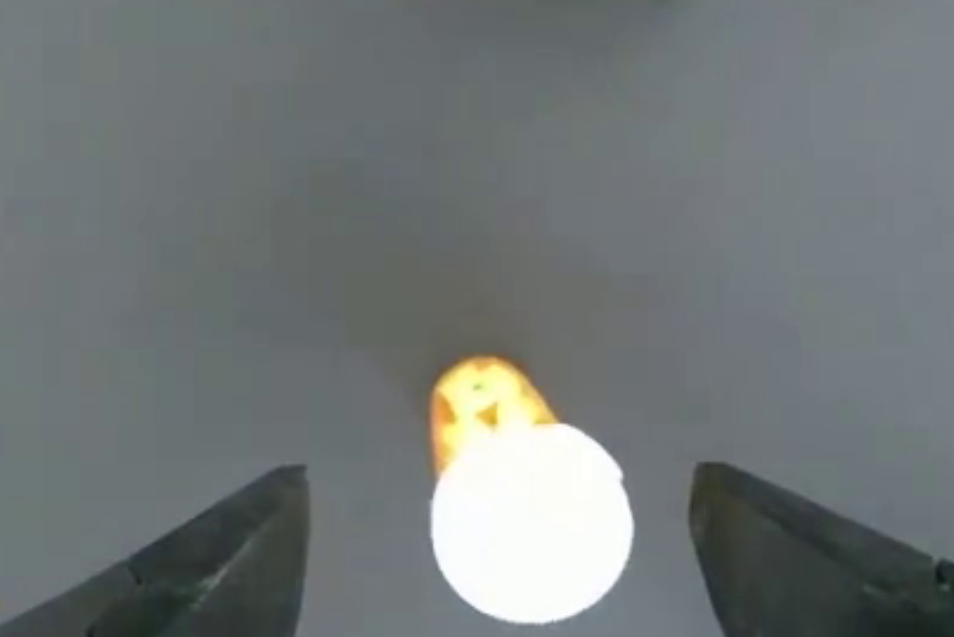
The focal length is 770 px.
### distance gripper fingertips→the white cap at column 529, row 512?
0.006 metres

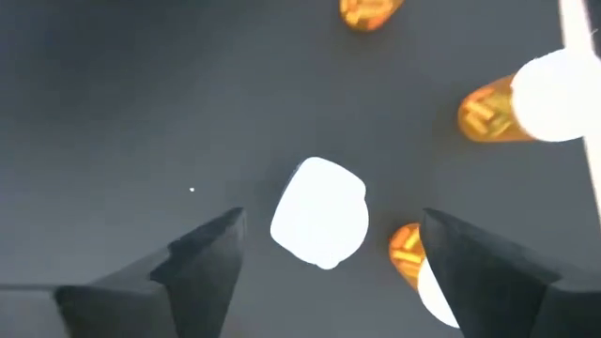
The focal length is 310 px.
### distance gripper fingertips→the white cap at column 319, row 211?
0.012 metres

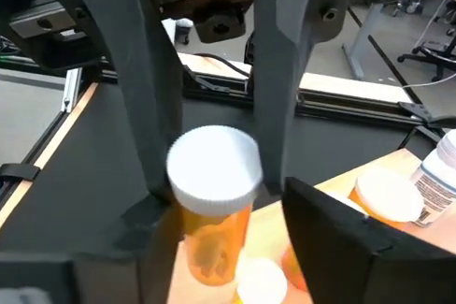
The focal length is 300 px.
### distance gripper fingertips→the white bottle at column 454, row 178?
0.236 metres

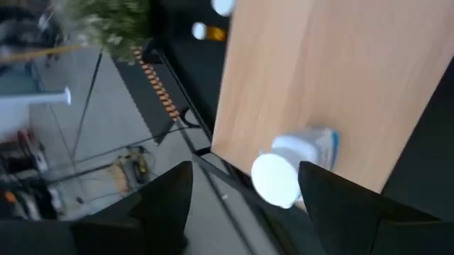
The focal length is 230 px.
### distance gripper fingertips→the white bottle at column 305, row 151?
0.067 metres

